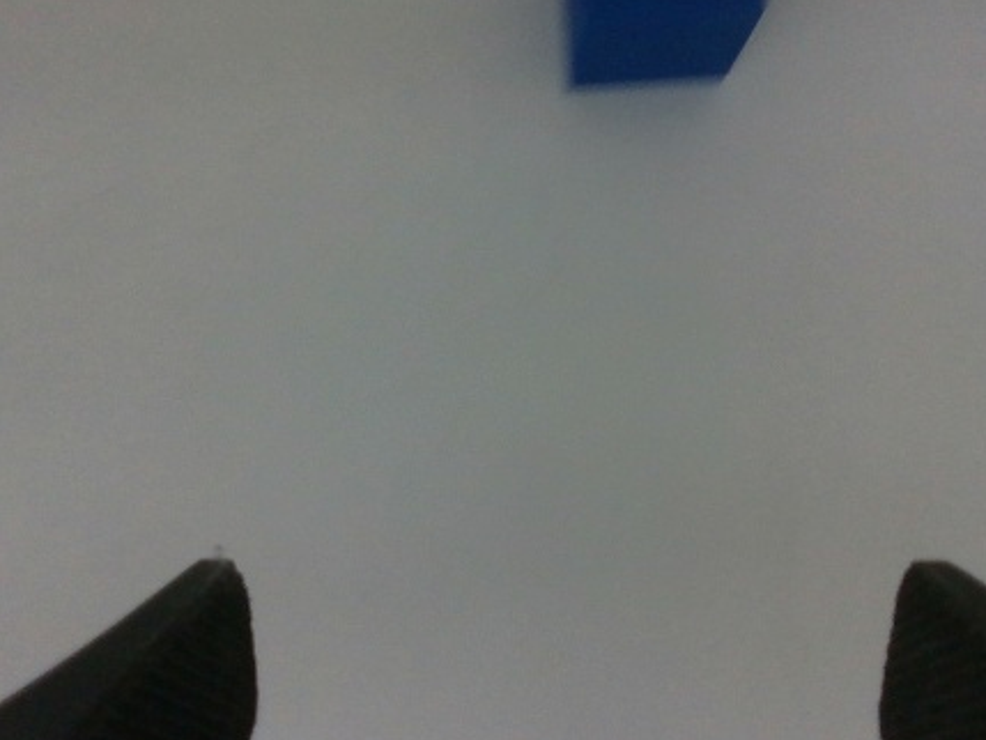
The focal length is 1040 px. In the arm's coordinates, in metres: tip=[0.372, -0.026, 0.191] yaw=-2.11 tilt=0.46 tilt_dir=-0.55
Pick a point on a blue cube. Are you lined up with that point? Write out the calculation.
Blue cube: at (663, 5)
Spot straight below the gripper: (532, 536)
Error right in the image: about 0.032 m
Error up in the image: about 0.141 m
Image right, in the arm's axes = (cos(yaw), sin(yaw)) = (cos(-2.11), sin(-2.11)) = (-0.513, -0.858)
Image up, in the arm's axes = (-sin(yaw), cos(yaw)) = (0.858, -0.513)
Move = error right * image right + error up * image up = 0.032 * (-0.513, -0.858) + 0.141 * (0.858, -0.513) = (0.105, -0.100) m
Goal = tip + move = (0.372, -0.026) + (0.105, -0.100) = (0.477, -0.126) m
Distance to move = sqrt(0.105^2 + (-0.100)^2) = 0.145 m
Lined up (within 0.02 m)? 0.145 >= 0.02, so no
